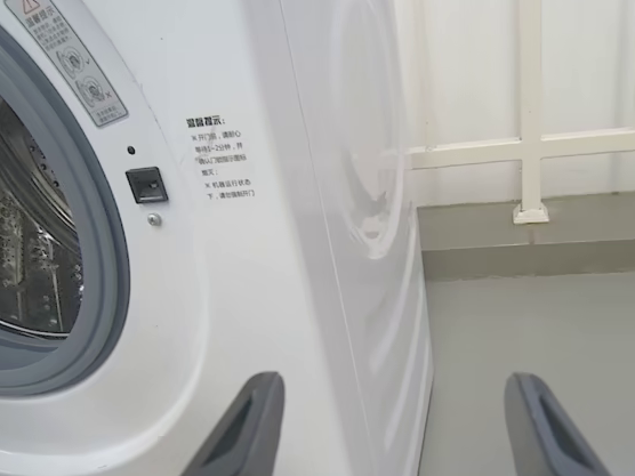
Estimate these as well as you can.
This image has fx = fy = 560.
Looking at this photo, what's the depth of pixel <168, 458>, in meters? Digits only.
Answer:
0.448
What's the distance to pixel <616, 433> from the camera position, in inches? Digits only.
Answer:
26.5
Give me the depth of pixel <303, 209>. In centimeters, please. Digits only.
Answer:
34.2
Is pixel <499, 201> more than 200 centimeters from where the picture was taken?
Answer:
No
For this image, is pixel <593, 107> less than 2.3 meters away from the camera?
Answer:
Yes
